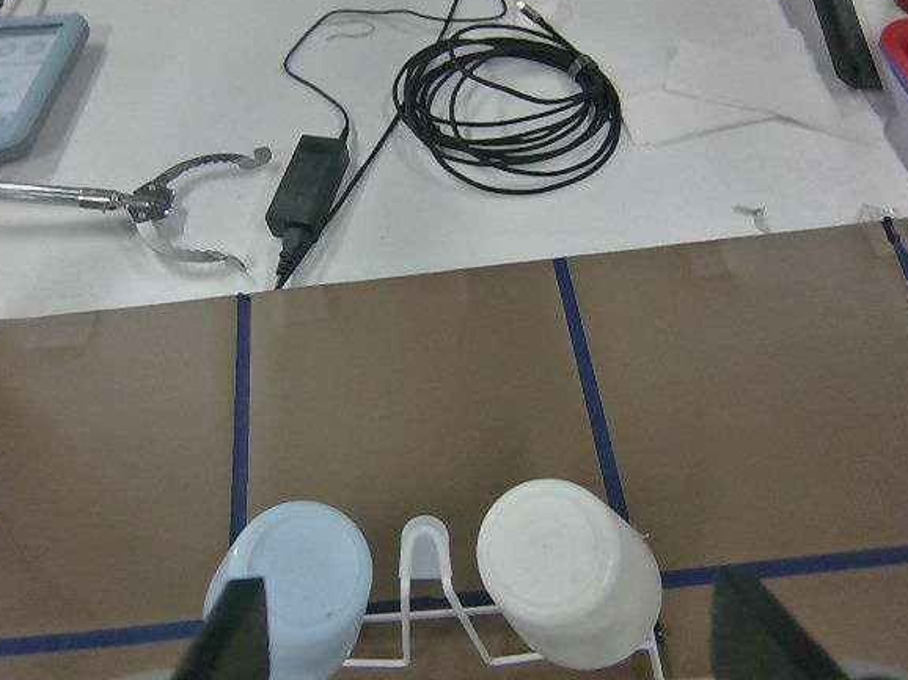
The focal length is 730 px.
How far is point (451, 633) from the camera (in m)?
0.42
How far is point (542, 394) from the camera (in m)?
0.49
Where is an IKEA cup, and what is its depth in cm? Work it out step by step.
Position in the image: (566, 567)
Opposite edges: (496, 502), (638, 644)
Apparent size = sqrt((638 - 496)^2 + (644 - 502)^2) = 201 px
True size: about 8.6 cm
Distance from the camera = focal length * true size / apparent size = 730 * 8.6 / 201 = 31.2 cm
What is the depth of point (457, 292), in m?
0.53
